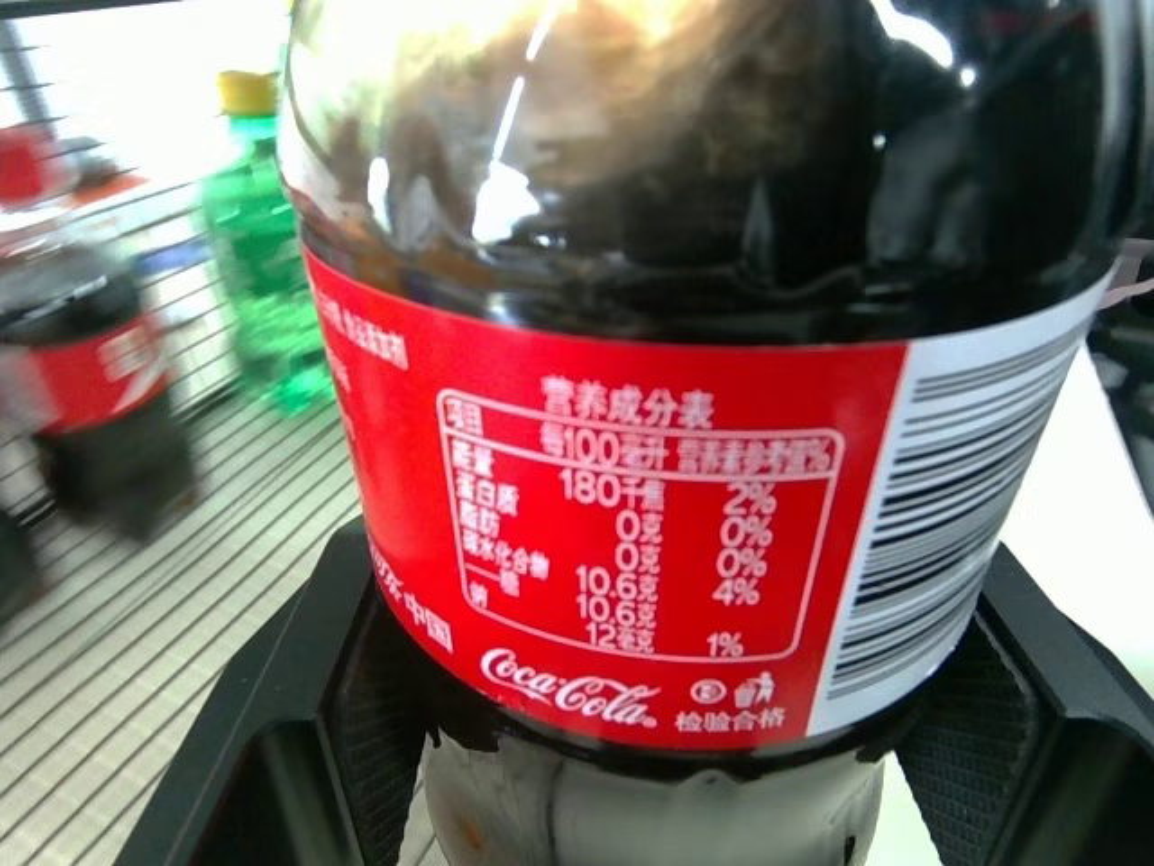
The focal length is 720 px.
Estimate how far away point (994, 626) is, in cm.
6.6
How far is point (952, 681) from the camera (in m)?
0.069
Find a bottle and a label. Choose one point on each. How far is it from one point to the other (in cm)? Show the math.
Bottle: pixel (675, 428), depth: about 4.7 cm
Label: pixel (659, 545), depth: about 5.1 cm
Gap in the image plane: about 0.8 cm
Depth gap = 5.1 - 4.7 = 0.4 cm
Total distance = sqrt(gap in the image plane^2 + depth gap^2) = sqrt(0.8^2 + 0.4^2) = 0.9 cm
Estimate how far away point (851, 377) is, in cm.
4.6
